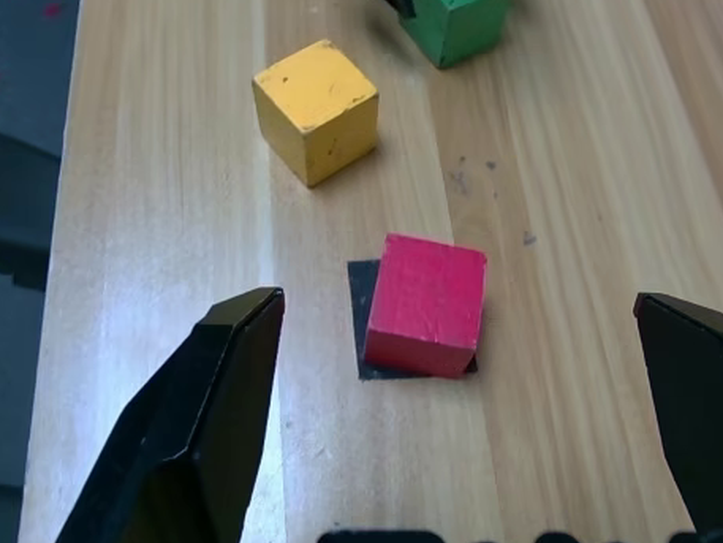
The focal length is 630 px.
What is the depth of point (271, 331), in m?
0.12
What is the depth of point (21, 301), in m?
1.03
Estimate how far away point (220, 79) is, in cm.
31.7
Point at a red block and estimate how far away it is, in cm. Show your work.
Location: (432, 282)
Edges: (415, 370), (440, 245)
Span in the image = √((440 - 415)² + (370 - 245)²) = 127 px
Real span ≈ 5.2 cm
Distance from the camera = focal length × real span / span in the image = 630 × 5.2 / 127 = 25.8 cm
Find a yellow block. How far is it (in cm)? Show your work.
Location: (315, 100)
Edges: (286, 58), (350, 162)
Span in the image = √((350 - 286)² + (162 - 58)²) = 122 px
Real span ≈ 5.4 cm
Distance from the camera = focal length × real span / span in the image = 630 × 5.4 / 122 = 27.9 cm
